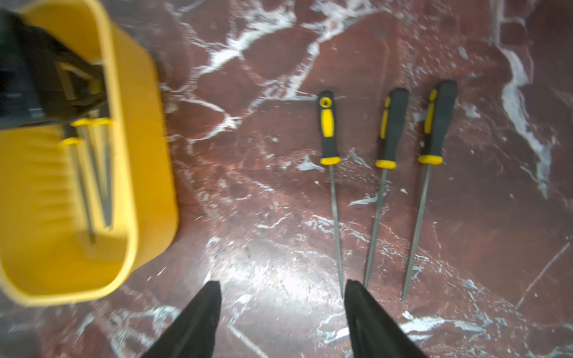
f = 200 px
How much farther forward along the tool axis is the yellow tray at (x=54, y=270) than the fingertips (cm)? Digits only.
8.1
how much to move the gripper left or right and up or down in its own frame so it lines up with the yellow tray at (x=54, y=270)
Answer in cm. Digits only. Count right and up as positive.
-23.6, -8.6
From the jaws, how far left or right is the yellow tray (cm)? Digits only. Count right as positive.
-23.6
